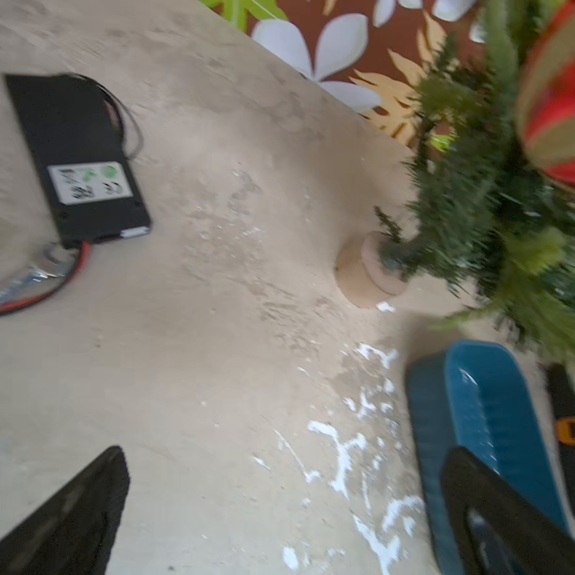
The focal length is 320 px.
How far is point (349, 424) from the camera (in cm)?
33.5
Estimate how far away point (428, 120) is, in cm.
23.9
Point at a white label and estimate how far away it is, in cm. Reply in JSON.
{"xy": [85, 182], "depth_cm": 25.5}
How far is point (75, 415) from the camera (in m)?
0.23
